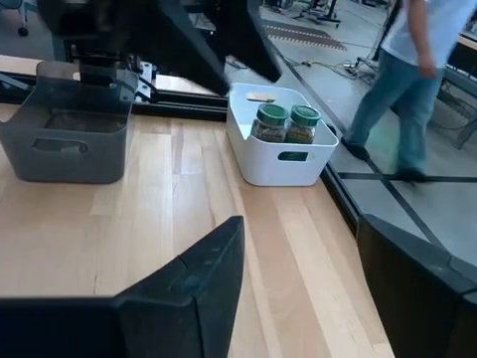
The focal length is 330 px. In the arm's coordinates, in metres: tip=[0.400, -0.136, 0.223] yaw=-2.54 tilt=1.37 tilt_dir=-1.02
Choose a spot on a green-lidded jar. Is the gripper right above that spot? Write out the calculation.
Green-lidded jar: at (272, 114)
Where the gripper would land: below the image
Offset right in the image ~ 0.019 m
Offset up in the image ~ 0.336 m
Image right, in the arm's axes = (cos(yaw), sin(yaw)) = (cos(-2.54), sin(-2.54)) = (-0.824, -0.566)
Image up, in the arm's axes = (-sin(yaw), cos(yaw)) = (0.566, -0.824)
Move = offset right * image right + offset up * image up = 0.019 * (-0.824, -0.566) + 0.336 * (0.566, -0.824) = (0.175, -0.288) m
New position = tip + move = (0.400, -0.136) + (0.175, -0.288) = (0.575, -0.424) m
Length of the move = sqrt(0.175**2 + (-0.288)**2) = 0.337 m
Lined up (within 0.02 m)? 0.337 >= 0.02, so no
